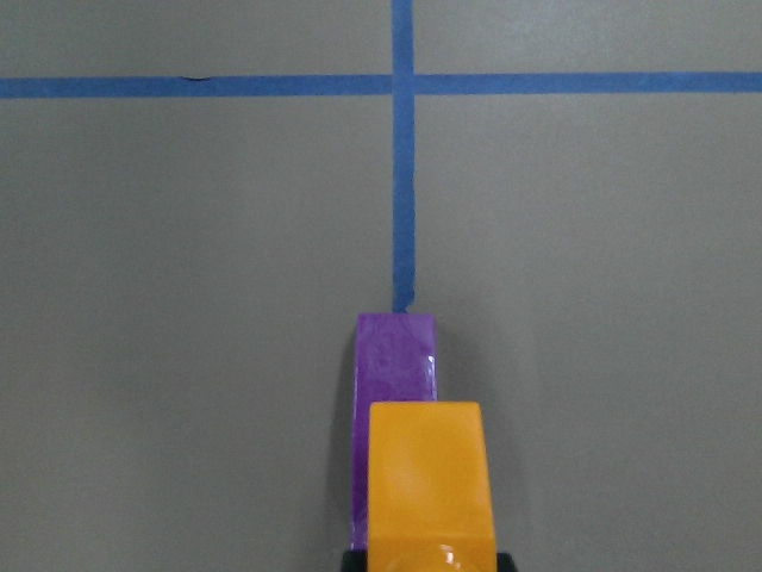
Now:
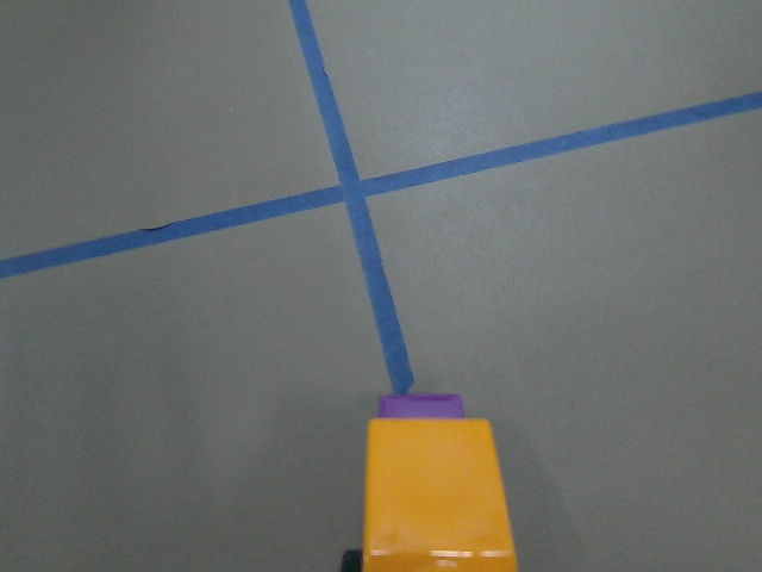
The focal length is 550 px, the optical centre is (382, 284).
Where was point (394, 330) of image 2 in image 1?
[408, 246]
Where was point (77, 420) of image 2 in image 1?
[102, 259]
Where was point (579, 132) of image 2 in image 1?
[664, 73]
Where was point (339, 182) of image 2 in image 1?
[392, 72]
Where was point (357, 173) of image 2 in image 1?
[413, 65]
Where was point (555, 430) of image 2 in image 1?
[530, 377]
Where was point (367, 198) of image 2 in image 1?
[416, 97]
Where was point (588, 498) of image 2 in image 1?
[539, 441]
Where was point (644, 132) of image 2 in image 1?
[735, 91]
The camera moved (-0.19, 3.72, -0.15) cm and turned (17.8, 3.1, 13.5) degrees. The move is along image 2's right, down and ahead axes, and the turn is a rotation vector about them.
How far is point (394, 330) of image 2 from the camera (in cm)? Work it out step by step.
Match in image 1: (408, 246)
Lens distortion: small
With the camera's turn undone = (408, 246) rotated by (-17.8, -3.1, -13.5) degrees = (389, 416)
Disparity in y = 416 − 330 = 86 px
Pixels from centre = 416 − 284 = 132 px
Depth = (focal length × move down − pixels from centre × move ahead) / disparity = (550 × 3.72 − 132 × (-0.15)) / 86 = (2046 − (-19.8)) / 86 = 2065.8 / 86 = 24.0 cm
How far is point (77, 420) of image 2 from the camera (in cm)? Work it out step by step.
Match in image 1: (102, 259)
Lens distortion: small
With the camera's turn undone = (102, 259) rotated by (-17.8, -3.1, -13.5) degrees = (70, 511)
Disparity in y = 511 − 420 = 91 px
Pixels from centre = 511 − 284 = 227 px
Depth = (focal length × move down − pixels from centre × move ahead) / disparity = (550 × 3.72 − 227 × (-0.15)) / 91 = (2046 − (-34.05)) / 91 = 2080.05 / 91 = 22.9 cm
